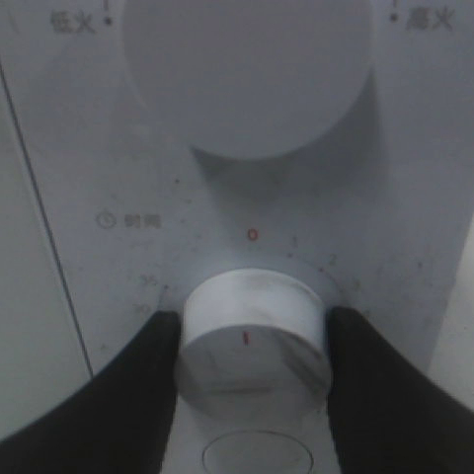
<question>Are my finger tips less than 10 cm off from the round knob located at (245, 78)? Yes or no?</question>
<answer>yes</answer>
